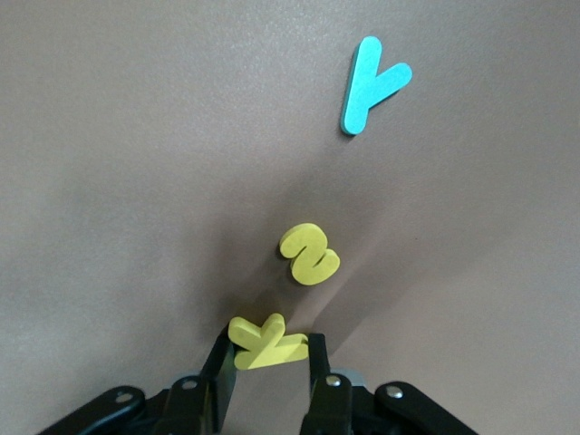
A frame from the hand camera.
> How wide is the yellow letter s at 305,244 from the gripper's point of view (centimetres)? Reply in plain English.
Approximately 1.6 cm.
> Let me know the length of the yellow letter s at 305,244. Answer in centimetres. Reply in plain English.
I'd put the yellow letter s at 305,244 at 2.6 cm.
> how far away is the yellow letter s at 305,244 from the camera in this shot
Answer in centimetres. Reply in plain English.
Its depth is about 14.3 cm.
